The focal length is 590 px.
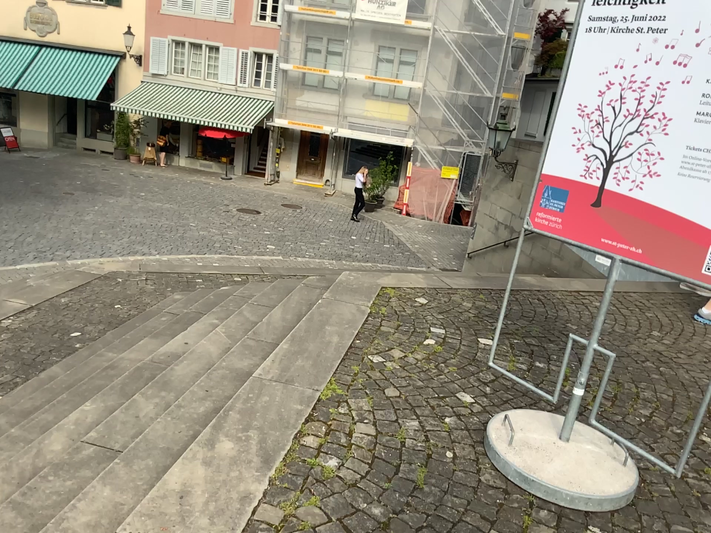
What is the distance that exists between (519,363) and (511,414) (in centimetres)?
85

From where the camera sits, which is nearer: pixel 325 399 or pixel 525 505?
pixel 525 505

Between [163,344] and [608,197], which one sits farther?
[163,344]

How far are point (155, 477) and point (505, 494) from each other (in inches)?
53.9

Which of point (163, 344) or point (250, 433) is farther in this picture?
point (163, 344)

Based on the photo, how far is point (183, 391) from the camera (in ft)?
10.4

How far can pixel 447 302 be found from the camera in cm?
447

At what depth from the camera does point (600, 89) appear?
2.38 m

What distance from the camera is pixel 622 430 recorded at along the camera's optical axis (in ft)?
10.00

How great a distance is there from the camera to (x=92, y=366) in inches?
166

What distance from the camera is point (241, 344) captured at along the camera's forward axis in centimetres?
372

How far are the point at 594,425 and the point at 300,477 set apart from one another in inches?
57.6

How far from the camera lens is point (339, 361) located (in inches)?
125

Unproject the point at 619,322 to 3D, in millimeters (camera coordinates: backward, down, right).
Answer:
(-4695, 439, 2140)

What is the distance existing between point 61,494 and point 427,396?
1.68 m

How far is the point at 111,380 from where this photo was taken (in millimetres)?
3734

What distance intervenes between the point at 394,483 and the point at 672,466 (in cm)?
144

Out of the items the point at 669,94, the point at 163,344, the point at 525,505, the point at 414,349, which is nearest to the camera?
the point at 669,94

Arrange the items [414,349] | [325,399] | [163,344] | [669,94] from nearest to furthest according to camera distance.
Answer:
[669,94], [325,399], [414,349], [163,344]

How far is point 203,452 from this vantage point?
2.22 m

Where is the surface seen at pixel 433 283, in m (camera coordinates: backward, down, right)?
(-4.92, 0.14, 0.69)

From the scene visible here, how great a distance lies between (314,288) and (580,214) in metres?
2.66

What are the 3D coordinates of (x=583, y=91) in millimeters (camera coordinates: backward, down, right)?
(-2434, -722, 961)
